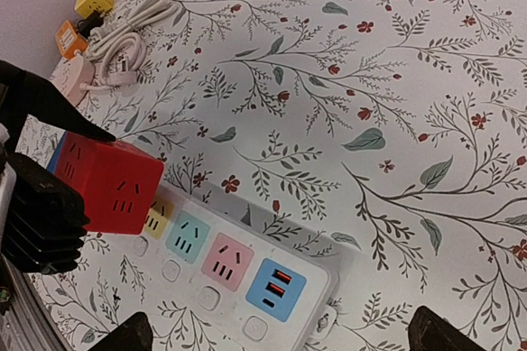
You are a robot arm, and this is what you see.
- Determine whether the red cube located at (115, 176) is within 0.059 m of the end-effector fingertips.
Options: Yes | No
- No
